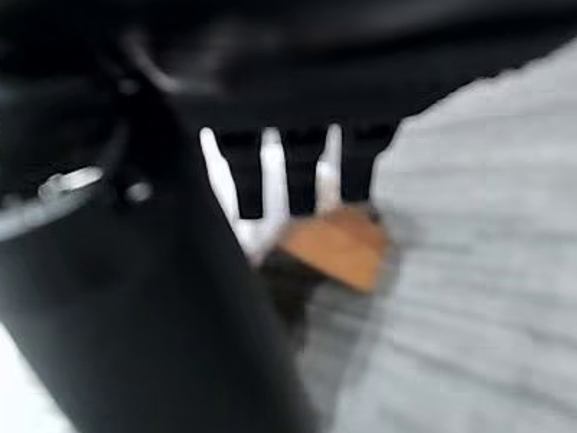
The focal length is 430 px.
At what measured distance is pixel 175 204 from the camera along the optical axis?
0.07 meters

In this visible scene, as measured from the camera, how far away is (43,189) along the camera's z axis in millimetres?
74

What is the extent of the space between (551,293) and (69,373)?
822 millimetres

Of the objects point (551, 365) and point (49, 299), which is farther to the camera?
point (551, 365)

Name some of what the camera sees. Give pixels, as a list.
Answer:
- wooden bed leg [333, 246]

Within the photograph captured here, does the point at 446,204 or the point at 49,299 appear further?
the point at 446,204

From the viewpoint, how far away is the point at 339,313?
1135mm

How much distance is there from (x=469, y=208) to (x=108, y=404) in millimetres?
969

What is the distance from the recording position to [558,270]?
737mm

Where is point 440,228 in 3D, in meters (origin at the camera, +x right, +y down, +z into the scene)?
(0.349, 0.027, 0.990)

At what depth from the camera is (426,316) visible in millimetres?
924

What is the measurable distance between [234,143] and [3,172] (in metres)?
0.05

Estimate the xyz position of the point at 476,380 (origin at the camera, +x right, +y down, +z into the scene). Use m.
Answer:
(0.338, 0.293, 0.784)

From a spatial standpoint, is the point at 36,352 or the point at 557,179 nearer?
the point at 36,352

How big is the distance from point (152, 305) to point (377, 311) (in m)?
1.01

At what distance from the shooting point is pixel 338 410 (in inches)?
40.42

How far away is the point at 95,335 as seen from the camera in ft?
0.23

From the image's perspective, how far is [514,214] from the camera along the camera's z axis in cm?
84.4
